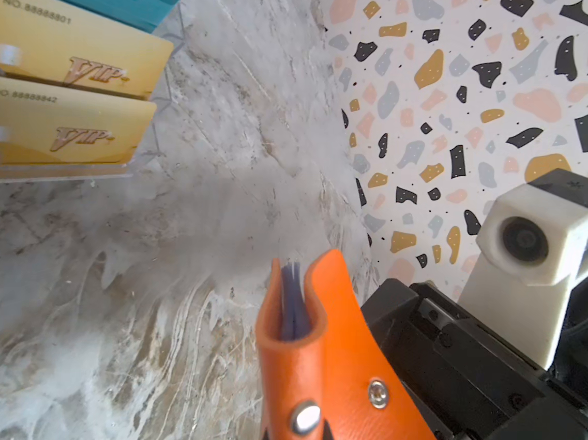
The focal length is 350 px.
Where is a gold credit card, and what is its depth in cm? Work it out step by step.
Location: (41, 38)
Endpoints: (55, 82), (83, 9)
Size in the image = √((83 − 55)² + (82 − 9)²) = 78 px
Real size ≈ 3.6 cm
Distance from the camera = focal length × real size / size in the image = 350 × 3.6 / 78 = 16.2 cm
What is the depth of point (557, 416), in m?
0.140
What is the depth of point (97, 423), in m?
0.201
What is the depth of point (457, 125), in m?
0.625
